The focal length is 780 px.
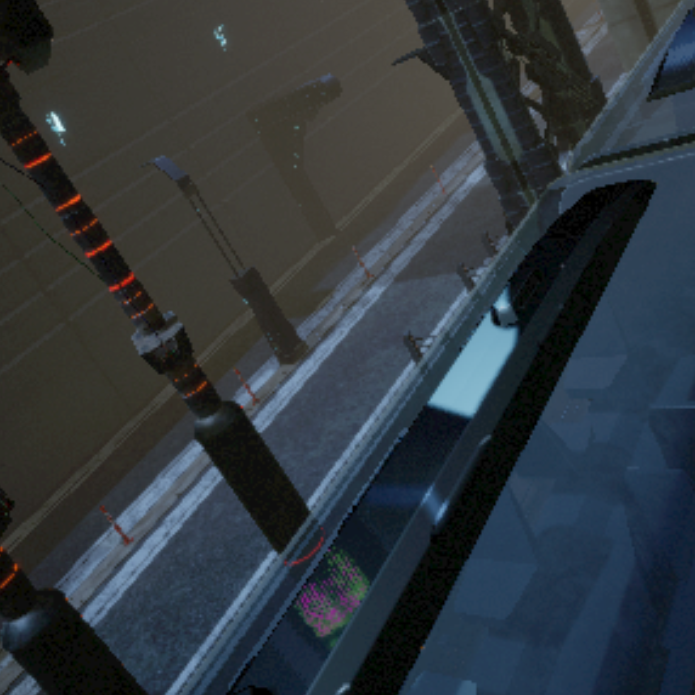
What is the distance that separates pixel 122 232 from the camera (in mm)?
21327

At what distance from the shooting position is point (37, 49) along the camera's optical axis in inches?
248

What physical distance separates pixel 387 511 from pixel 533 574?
189 cm

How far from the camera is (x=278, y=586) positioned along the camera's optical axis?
487 inches

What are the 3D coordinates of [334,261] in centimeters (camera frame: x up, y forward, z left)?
(277, 2373, 35)

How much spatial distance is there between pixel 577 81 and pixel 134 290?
848 centimetres

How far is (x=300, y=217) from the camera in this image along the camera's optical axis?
26.0 metres

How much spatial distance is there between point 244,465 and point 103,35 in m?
16.8

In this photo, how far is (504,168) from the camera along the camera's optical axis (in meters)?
11.9

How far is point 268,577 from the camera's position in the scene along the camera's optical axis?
41.6 feet

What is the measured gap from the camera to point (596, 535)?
5635 millimetres

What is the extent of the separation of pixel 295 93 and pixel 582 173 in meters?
17.0

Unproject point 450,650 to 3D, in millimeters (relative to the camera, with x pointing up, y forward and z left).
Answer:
(-2890, 8070, -1049)

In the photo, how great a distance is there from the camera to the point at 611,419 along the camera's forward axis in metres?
6.32

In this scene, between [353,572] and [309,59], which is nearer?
[353,572]

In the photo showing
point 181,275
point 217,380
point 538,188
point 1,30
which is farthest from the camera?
point 181,275

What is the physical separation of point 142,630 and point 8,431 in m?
7.83

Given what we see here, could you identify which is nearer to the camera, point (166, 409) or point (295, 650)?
point (295, 650)

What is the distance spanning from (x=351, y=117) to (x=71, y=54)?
1061 cm

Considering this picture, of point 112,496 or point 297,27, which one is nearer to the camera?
point 112,496

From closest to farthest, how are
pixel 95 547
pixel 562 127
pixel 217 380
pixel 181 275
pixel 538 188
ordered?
pixel 538 188 → pixel 562 127 → pixel 95 547 → pixel 217 380 → pixel 181 275

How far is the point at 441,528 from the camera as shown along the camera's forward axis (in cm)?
344

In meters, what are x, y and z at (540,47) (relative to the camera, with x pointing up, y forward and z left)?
(4.78, 11.58, -3.07)
